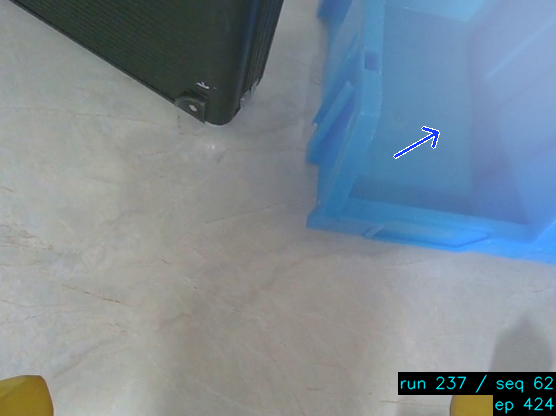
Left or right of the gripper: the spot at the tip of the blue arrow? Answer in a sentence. To center on the spot at the tip of the blue arrow, the arm must translate right.
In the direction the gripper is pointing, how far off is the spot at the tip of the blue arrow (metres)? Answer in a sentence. The spot at the tip of the blue arrow lies ahead of the gripper tips, along the gripper axis, by 0.269 m.
